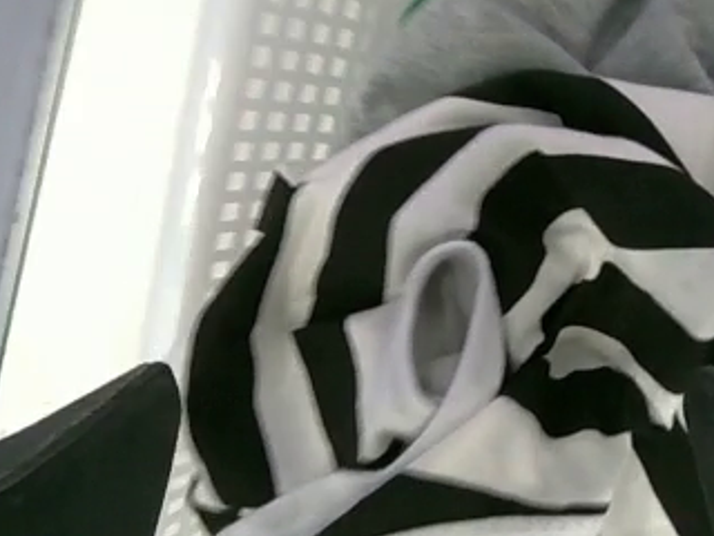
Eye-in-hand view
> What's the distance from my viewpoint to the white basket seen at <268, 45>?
About 0.281 m
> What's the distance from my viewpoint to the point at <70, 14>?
About 0.434 m
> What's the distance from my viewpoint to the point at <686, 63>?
About 0.195 m
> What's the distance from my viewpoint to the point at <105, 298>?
About 0.433 m
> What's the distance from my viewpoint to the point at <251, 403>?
About 0.219 m
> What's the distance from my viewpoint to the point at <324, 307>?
About 0.216 m
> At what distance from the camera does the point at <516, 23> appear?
About 0.217 m
